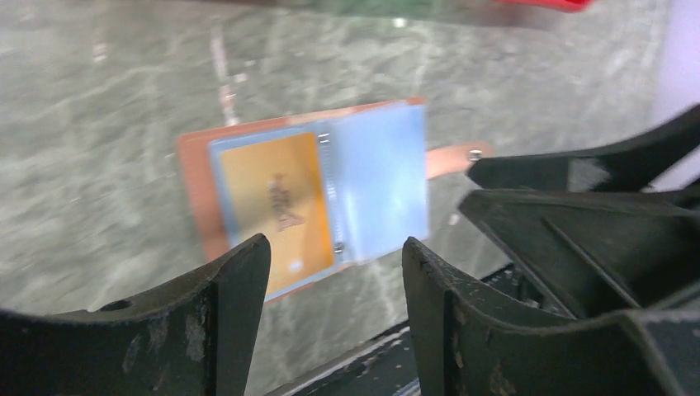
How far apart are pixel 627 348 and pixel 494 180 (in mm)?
188

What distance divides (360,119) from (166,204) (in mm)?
119

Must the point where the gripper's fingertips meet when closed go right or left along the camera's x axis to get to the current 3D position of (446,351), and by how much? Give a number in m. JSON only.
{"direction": "right", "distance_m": 0.029}

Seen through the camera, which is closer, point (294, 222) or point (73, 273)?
point (73, 273)

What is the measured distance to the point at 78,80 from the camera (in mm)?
144

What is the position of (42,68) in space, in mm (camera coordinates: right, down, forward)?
(-120, -52, 138)

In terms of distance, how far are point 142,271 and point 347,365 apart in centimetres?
16.2

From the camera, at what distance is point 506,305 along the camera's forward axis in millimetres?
78

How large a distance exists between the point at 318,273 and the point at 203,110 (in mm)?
116

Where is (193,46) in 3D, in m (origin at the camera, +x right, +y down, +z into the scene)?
(-0.073, -0.072, 0.165)

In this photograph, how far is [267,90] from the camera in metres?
0.189

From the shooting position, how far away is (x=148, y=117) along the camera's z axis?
0.528ft

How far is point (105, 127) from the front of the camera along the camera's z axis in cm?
15.3

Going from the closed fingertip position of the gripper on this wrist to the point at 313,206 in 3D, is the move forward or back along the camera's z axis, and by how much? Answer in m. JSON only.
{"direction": "forward", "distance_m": 0.065}

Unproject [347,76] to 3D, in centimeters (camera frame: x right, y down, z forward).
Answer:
(-0.1, -7.5, 21.5)

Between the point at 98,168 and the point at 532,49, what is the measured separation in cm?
33.7

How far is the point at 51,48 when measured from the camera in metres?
0.138

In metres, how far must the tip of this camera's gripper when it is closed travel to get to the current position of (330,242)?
0.077

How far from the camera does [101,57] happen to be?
147mm

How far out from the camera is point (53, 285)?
15.4 cm

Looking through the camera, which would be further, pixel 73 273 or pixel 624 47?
pixel 624 47

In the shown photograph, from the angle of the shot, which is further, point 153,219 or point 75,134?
point 153,219

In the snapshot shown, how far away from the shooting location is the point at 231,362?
0.100 metres

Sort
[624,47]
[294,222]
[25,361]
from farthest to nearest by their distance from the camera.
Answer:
1. [624,47]
2. [294,222]
3. [25,361]

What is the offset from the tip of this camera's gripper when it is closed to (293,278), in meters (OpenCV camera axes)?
(-0.027, 0.030, 0.065)

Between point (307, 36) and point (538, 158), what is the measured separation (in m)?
0.145

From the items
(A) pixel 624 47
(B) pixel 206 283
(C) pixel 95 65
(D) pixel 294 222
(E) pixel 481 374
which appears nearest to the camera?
(E) pixel 481 374
